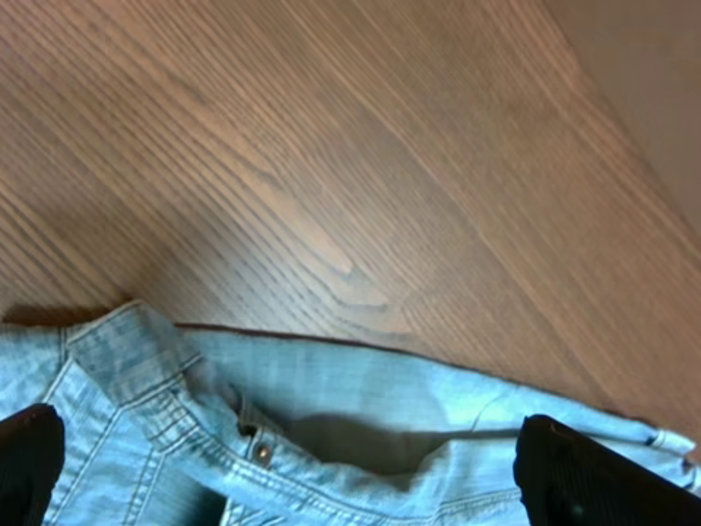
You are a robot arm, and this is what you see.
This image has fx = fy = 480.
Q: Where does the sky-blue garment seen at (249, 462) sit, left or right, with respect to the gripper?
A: Left, that's it.
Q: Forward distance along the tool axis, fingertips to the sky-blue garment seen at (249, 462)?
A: I'd say 12.7 centimetres.
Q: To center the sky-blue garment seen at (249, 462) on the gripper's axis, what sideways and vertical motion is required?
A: You'd move 2.6 centimetres left and 15.4 centimetres down.
